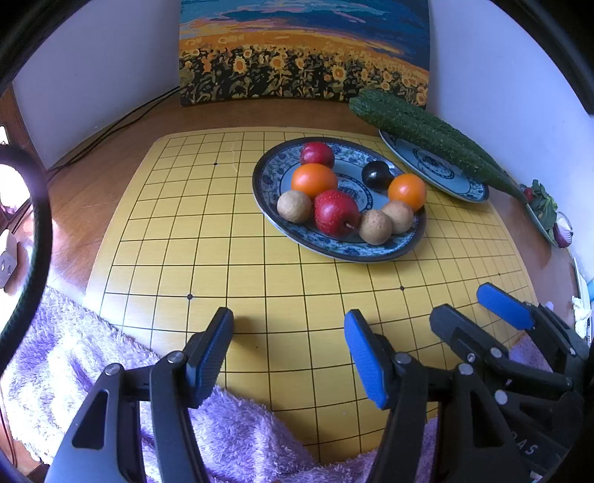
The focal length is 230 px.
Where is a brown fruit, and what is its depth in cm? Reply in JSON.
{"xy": [374, 229], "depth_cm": 13.9}
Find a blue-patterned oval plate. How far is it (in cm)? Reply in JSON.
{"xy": [275, 168], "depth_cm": 18.9}
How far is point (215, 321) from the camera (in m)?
0.099
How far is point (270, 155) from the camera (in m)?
0.189
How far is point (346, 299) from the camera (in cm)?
13.7
